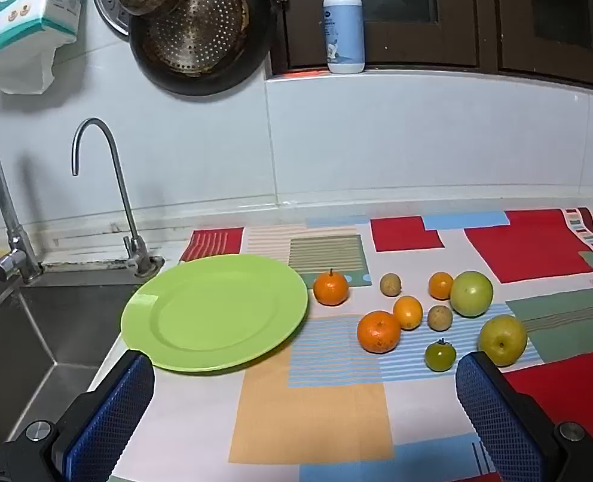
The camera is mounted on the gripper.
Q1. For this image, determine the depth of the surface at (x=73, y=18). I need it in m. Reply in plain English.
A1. Depth: 0.423 m.

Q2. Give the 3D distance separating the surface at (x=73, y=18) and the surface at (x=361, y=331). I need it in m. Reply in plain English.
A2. approx 0.611 m

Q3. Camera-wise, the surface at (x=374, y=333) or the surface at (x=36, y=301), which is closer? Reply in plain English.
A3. Pretty sure it's the surface at (x=374, y=333).

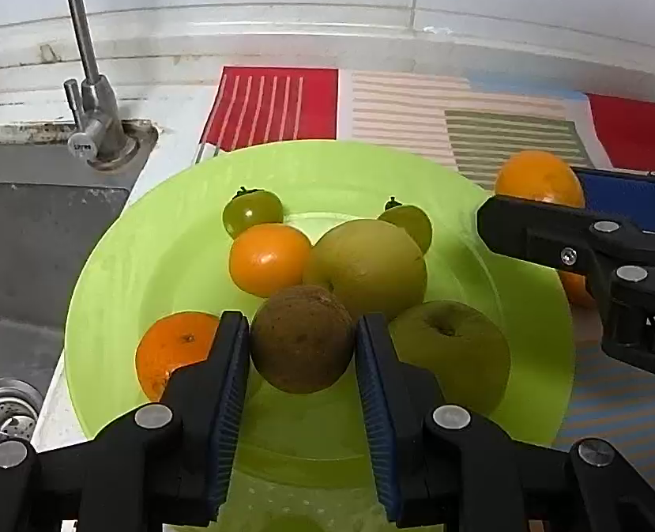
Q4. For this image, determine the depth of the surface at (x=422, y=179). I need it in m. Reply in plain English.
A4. Depth: 0.260 m.

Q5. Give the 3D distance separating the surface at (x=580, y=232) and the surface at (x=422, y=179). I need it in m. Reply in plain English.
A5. approx 0.147 m

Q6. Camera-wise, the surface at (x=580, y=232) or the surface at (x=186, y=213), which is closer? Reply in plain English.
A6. Pretty sure it's the surface at (x=580, y=232).

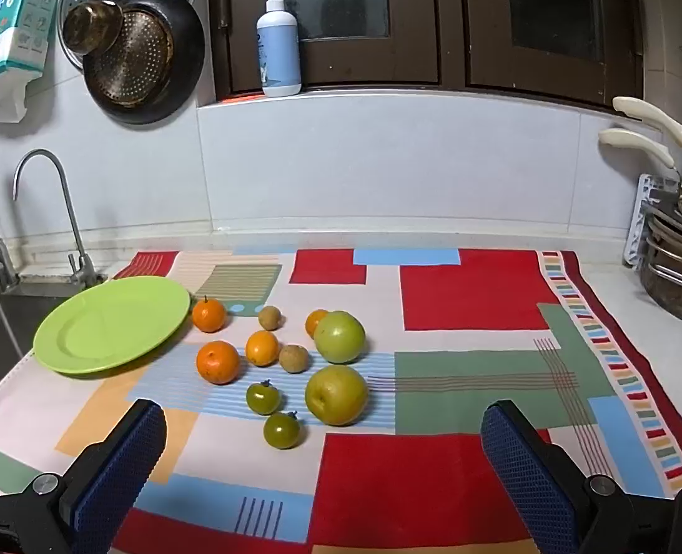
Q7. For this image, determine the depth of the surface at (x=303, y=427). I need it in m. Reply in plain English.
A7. Depth: 0.298 m.

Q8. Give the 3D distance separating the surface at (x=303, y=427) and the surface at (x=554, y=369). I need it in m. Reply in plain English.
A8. approx 0.253 m

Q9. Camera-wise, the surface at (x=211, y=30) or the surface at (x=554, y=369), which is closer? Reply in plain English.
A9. Pretty sure it's the surface at (x=554, y=369).

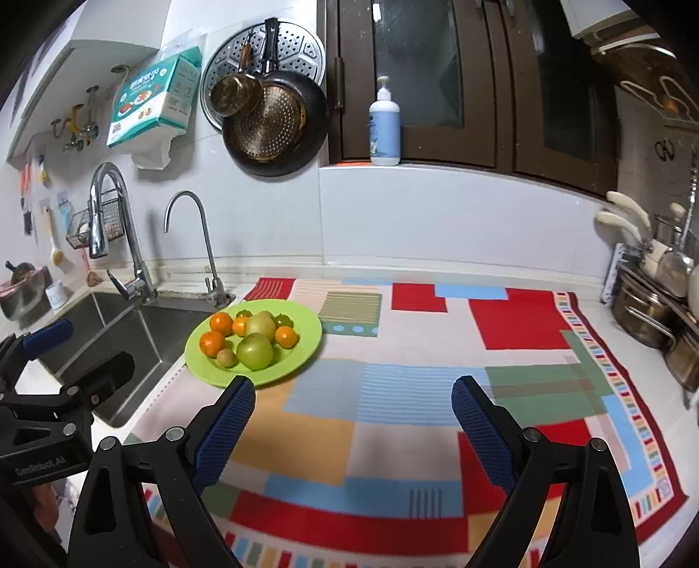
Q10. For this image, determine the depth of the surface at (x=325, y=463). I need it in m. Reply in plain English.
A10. Depth: 0.229 m.

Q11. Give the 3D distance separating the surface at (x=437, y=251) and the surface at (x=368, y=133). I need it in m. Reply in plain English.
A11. approx 0.289 m

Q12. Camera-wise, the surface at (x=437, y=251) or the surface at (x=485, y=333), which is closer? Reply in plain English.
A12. Pretty sure it's the surface at (x=485, y=333).

